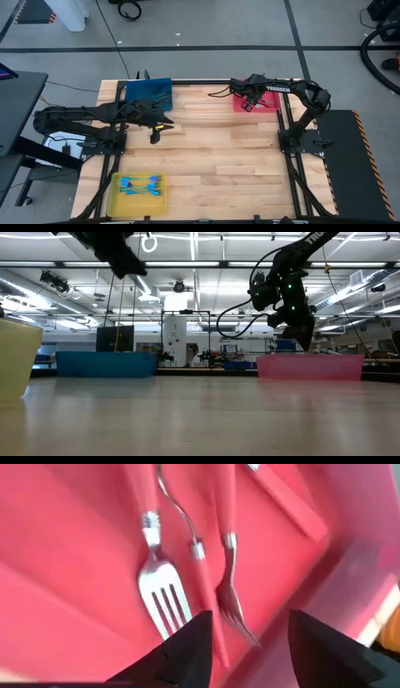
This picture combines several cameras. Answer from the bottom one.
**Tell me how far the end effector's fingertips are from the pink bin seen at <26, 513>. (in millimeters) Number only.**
114

